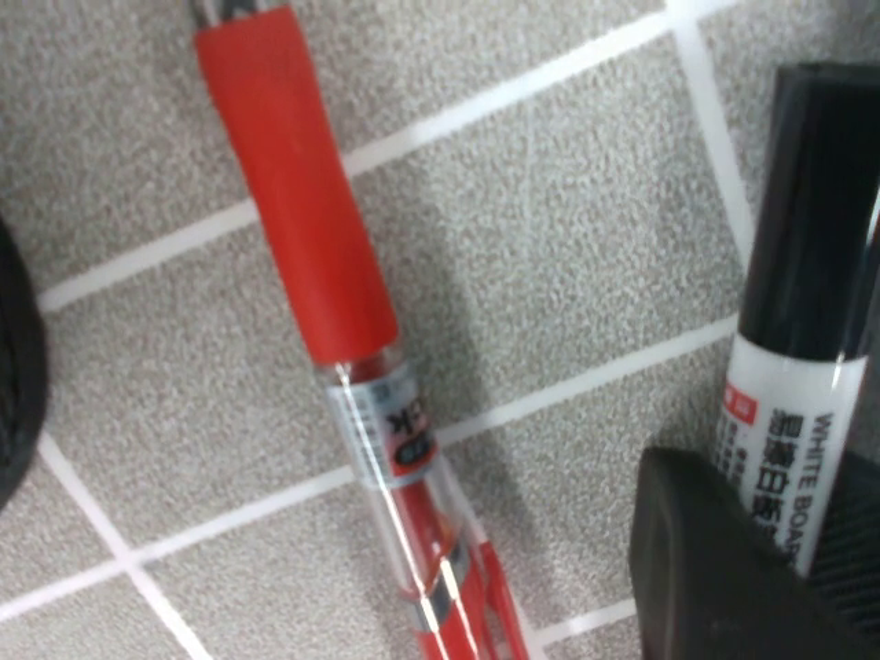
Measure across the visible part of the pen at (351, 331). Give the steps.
Actual span ≈ 1.1 cm
Edges: (307, 348), (394, 316)
Span in the image = sqrt((394 - 307)^2 + (348 - 316)^2) = 93 px
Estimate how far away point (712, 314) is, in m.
0.108
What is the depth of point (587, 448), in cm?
11.6
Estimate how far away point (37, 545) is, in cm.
12.2
